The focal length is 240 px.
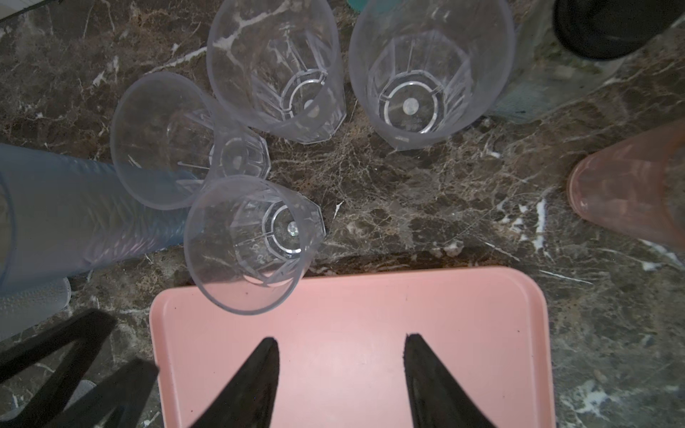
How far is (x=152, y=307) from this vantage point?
0.846ft

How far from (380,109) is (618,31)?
145 mm

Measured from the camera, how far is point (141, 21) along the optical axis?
25.9 cm

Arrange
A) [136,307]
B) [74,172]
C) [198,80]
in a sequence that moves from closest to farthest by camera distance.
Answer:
[74,172] < [198,80] < [136,307]

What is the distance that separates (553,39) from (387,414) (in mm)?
288

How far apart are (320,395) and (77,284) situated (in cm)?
32.1

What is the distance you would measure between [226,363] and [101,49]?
35.6 cm

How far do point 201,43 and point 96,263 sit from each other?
0.704ft

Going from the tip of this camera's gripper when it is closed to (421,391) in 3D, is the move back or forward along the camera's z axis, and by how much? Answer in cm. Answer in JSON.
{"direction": "back", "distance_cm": 1.8}

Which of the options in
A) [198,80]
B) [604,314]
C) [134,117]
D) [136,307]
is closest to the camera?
[134,117]

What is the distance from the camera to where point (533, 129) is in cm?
19.8

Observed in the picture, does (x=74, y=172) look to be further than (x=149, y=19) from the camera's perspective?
No

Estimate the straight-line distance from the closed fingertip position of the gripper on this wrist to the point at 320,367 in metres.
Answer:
0.17

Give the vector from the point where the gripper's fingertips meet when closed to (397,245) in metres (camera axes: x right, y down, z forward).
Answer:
(0.052, -0.021, 0.128)

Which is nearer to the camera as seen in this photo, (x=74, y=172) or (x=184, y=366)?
(x=74, y=172)

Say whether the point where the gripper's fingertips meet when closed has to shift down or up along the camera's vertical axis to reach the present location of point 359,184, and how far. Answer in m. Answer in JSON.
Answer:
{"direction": "up", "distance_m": 0.074}

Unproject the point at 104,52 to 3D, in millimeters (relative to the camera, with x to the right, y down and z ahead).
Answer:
(-267, -168, 270)

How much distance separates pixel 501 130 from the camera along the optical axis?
0.20 metres

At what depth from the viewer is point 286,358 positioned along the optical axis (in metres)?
0.24

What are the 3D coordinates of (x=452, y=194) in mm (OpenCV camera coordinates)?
(97, -14, 212)

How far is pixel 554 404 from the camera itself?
0.21 metres

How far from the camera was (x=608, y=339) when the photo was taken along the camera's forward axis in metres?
0.20

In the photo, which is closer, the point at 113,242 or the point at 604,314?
the point at 113,242

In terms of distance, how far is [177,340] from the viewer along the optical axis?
0.27 meters

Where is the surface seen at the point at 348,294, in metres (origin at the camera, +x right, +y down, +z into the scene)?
(0.006, 0.073, 0.230)

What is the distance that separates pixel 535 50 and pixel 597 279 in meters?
0.18

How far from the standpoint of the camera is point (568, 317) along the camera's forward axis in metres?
0.20
